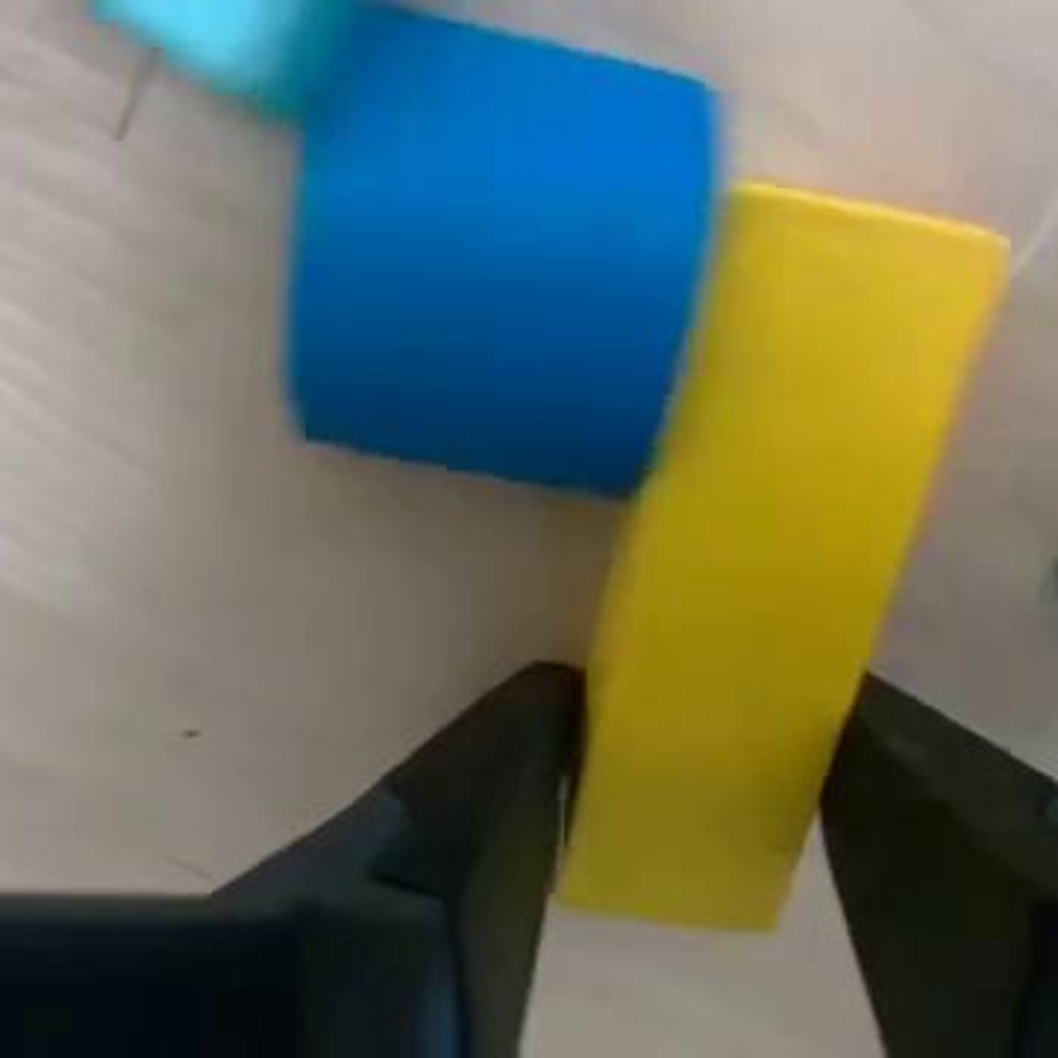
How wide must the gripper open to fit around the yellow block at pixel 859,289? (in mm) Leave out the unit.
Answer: 24
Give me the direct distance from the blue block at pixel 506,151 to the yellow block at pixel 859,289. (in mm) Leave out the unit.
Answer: 29
